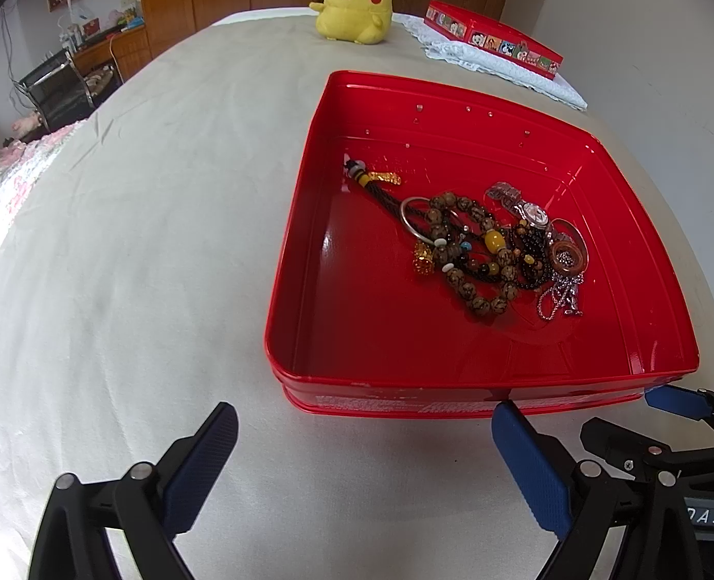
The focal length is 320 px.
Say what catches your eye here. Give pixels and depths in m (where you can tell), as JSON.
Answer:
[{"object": "red tray", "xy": [467, 390], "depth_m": 0.098}, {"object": "yellow plush toy", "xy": [355, 9]}, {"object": "long red box", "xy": [494, 46]}, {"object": "bed", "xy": [133, 250], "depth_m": 0.182}]

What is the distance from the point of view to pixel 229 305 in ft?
0.55

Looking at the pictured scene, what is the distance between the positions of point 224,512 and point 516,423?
13.5 cm

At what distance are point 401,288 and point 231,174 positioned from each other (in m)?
0.16

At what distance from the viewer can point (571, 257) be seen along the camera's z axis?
0.19 m

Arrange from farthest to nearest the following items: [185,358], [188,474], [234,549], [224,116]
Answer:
[224,116], [185,358], [234,549], [188,474]

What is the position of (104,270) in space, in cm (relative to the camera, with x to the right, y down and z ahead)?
(-18.1, -1.8, 17.3)

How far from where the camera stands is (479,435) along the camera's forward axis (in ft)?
0.47

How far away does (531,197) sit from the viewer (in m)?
0.25

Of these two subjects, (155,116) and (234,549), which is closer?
(234,549)

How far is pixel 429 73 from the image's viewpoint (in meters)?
0.37

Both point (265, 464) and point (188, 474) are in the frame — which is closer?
point (188, 474)

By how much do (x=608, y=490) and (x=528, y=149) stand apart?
28.6cm

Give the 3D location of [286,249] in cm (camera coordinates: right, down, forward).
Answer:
(-2.6, -1.5, 11.5)

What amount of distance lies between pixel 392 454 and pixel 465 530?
5.9cm

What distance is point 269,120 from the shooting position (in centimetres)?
26.5

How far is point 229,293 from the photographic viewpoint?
173 millimetres

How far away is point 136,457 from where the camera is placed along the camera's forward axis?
120 mm
